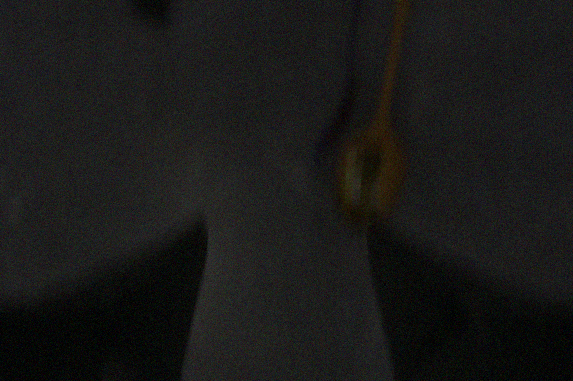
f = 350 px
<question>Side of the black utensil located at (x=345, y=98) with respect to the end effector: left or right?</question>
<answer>Right</answer>
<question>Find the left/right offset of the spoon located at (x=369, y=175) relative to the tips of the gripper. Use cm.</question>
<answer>5.1 cm to the right</answer>
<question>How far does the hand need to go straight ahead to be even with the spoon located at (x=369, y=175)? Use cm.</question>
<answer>~6.3 cm</answer>
